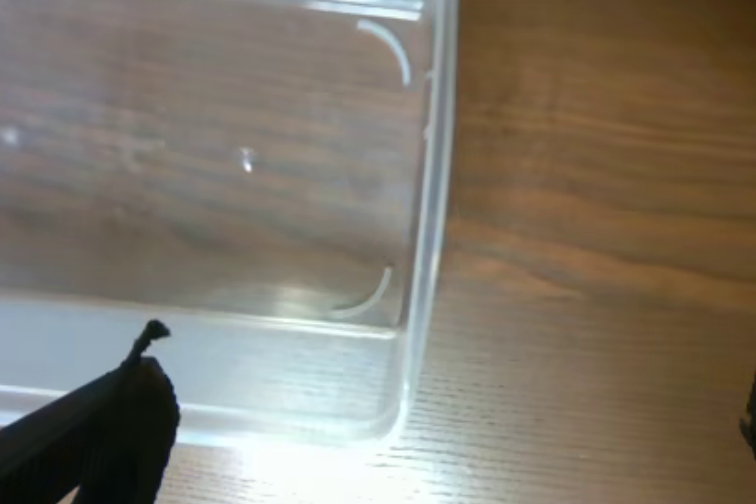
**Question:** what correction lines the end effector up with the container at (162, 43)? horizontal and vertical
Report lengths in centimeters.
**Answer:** 14.6 centimetres to the left, 1.3 centimetres up

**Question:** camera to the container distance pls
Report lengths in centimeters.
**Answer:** 29.3 centimetres

